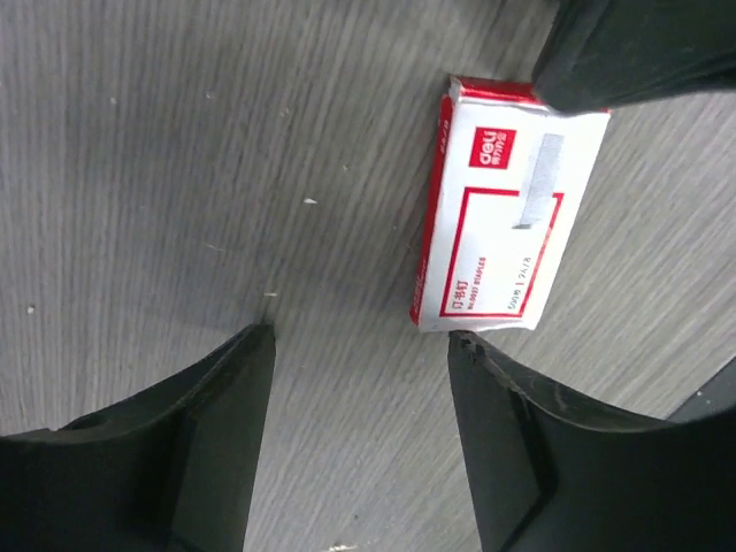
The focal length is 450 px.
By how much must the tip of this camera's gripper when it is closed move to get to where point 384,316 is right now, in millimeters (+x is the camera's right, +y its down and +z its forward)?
(9, -5, 2)

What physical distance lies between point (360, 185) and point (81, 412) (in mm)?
138

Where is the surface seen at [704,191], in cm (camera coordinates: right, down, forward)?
(9.9, -2.6, 13.2)

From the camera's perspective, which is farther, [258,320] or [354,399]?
[354,399]

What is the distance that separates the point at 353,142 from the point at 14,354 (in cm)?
13.6

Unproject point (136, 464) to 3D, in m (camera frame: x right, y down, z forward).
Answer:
(-0.031, 0.025, 0.060)

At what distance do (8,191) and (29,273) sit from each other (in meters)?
0.027

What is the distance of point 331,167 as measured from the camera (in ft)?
0.399

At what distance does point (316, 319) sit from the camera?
0.150 m

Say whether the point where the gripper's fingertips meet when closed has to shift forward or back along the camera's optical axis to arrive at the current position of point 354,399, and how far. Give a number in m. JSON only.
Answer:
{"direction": "forward", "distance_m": 0.024}

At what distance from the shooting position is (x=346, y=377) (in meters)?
0.167

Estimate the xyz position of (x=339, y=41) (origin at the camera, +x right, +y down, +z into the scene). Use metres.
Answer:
(-0.007, -0.055, 0.105)

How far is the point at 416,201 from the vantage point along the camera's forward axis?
0.129m

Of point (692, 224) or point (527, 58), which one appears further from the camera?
point (692, 224)

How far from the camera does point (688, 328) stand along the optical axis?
0.163 metres

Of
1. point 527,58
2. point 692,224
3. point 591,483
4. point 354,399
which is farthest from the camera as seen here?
point 354,399

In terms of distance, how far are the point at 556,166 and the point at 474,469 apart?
0.080 metres

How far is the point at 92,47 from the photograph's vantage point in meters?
0.102

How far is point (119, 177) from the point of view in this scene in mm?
120

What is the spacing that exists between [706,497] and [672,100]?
0.110 metres

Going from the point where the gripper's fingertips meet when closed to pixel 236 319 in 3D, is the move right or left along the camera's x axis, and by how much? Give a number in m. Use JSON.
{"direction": "left", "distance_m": 0.040}

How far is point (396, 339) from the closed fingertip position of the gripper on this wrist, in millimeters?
15

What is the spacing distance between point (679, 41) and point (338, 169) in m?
0.078

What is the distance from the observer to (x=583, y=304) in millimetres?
154

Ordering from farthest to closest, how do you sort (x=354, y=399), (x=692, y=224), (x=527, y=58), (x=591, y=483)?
(x=354, y=399) > (x=692, y=224) > (x=527, y=58) > (x=591, y=483)

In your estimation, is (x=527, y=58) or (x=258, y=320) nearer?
(x=527, y=58)

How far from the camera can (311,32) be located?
4.07 inches
